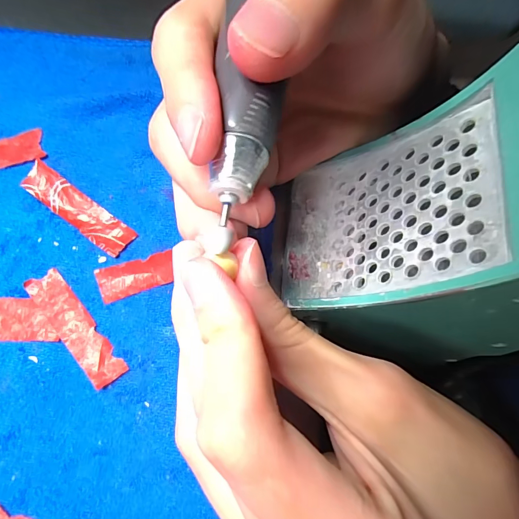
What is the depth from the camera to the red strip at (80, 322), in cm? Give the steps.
Edge pixels: (33, 279), (110, 383)
True span parallel to the image plane ≈ 5.7 cm
Span in the image = sqrt((110 - 33)^2 + (383 - 279)^2) = 129 px
Focal length ≈ 370 px
Distance from the camera = focal length * true span / span in the image = 370 * 5.7 / 129 = 16.3 cm
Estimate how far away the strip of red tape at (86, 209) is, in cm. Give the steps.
Edge pixels: (29, 172), (126, 247)
True span parallel to the image plane ≈ 5.8 cm
Span in the image = sqrt((126 - 29)^2 + (247 - 172)^2) = 123 px
Distance from the camera = focal length * true span / span in the image = 370 * 5.8 / 123 = 17.4 cm
